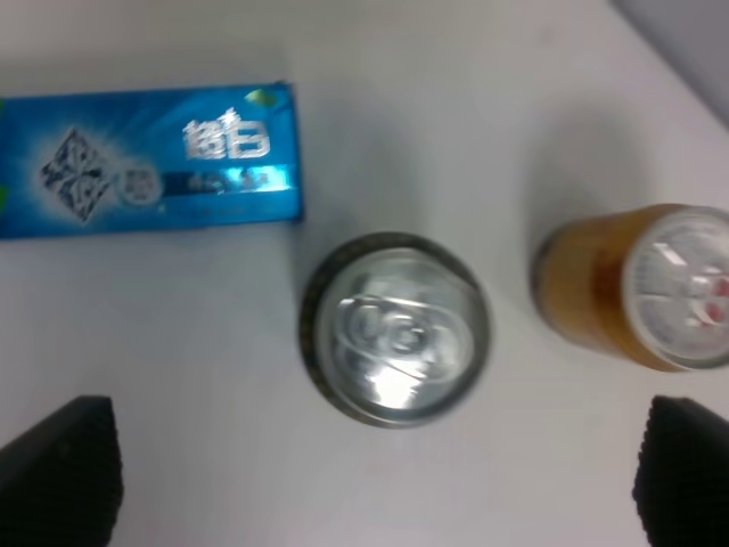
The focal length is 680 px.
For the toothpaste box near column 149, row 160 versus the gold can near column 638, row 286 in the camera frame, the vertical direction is up.
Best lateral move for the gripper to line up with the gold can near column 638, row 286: right.
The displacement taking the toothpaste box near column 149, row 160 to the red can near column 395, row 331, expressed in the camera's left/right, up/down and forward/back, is 9cm to the right, 6cm down and 5cm back.
